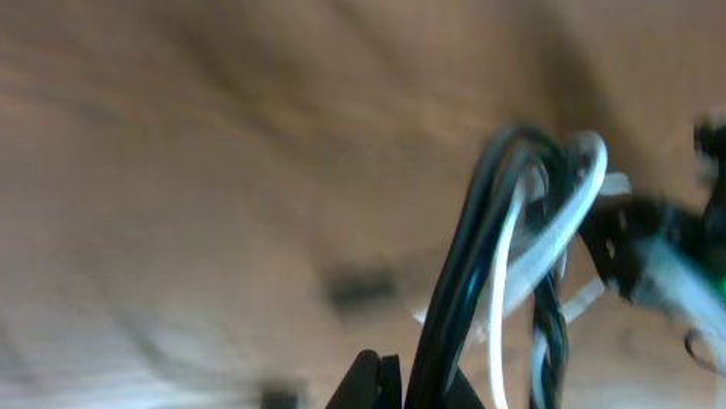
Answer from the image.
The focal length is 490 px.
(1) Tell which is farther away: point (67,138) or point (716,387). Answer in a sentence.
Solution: In this photo, of point (67,138) and point (716,387), the more distant one is point (716,387).
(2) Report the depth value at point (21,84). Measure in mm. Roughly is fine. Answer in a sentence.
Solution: Point (21,84) sits 287 mm from the camera.
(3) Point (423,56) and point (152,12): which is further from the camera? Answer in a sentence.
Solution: Of the pair point (423,56) and point (152,12), the one farther out is point (423,56).
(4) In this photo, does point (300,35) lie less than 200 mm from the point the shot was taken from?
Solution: No
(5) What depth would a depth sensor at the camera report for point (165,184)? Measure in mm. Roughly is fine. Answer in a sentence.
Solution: Seen from the camera, point (165,184) lies at a depth of 312 mm.
